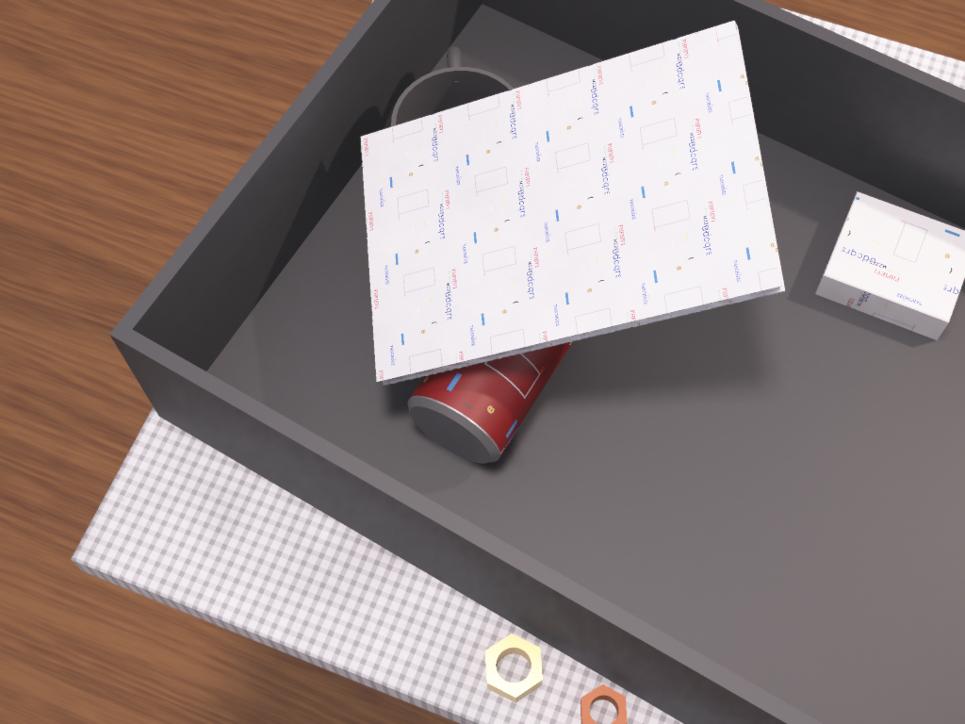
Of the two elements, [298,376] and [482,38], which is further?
[482,38]

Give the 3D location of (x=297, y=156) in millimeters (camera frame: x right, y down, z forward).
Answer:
(-116, -130, 849)

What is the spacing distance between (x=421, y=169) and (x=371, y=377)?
141 millimetres

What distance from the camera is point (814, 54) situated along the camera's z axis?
0.857m

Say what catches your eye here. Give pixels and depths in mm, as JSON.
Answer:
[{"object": "nut", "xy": [606, 696], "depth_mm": 781}]

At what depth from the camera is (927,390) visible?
34.17 inches

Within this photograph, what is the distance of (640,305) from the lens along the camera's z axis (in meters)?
0.749

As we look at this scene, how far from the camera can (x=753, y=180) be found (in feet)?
2.435

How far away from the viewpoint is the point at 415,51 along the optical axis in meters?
0.936

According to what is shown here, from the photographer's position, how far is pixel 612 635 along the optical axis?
71.0 centimetres

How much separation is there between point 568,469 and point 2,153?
1.293m

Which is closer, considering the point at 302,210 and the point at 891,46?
the point at 302,210

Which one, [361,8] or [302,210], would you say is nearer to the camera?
[302,210]

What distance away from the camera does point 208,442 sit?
0.856 meters

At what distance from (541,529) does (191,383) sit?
23.3cm

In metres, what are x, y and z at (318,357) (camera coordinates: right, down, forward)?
(-0.108, -0.003, 0.885)

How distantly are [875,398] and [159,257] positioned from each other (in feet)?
3.798

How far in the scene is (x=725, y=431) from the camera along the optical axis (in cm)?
85.9
